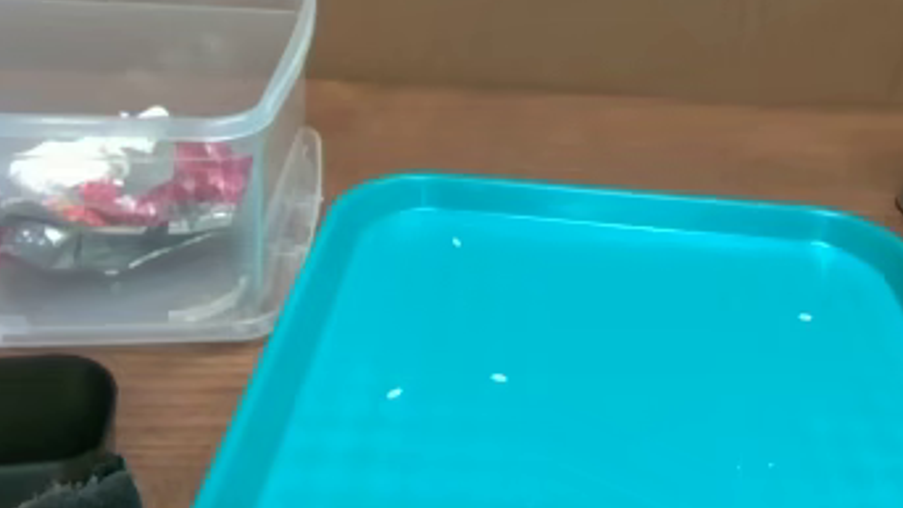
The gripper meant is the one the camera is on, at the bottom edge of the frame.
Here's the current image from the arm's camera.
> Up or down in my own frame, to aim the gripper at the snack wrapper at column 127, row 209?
down
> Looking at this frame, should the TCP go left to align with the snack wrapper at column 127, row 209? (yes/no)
yes
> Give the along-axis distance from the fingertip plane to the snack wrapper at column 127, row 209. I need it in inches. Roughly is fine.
8 in
